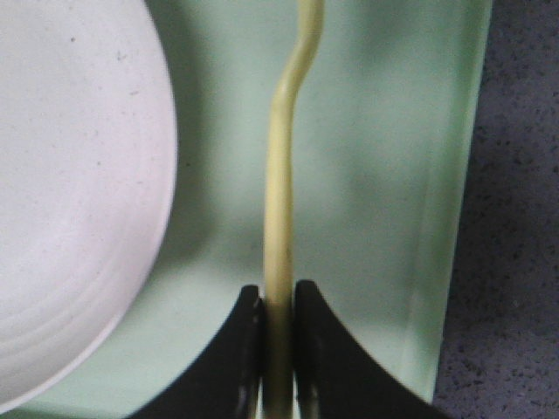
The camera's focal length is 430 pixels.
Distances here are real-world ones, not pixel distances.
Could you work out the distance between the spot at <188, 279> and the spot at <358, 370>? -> About 106 mm, straight-line.
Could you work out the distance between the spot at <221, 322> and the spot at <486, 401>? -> About 109 mm, straight-line.
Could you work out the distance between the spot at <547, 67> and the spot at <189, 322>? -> About 167 mm, straight-line.
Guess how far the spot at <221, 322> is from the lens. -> That's 169 mm.
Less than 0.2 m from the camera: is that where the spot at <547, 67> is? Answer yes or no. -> Yes.
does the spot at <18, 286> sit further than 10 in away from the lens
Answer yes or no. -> No.
